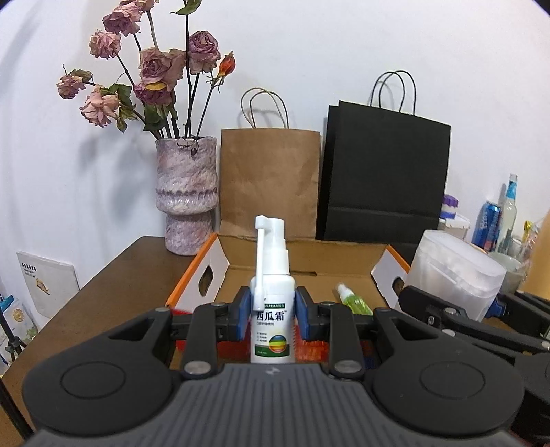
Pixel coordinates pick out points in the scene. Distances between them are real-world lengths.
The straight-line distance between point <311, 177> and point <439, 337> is 47 centimeters.
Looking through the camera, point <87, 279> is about 71 centimeters away.
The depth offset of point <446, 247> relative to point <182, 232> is -37 centimeters.
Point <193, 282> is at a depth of 33 centimeters.
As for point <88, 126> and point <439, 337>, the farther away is point <88, 126>.
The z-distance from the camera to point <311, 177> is 51 centimeters.
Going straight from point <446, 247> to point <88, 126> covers 80 centimeters.
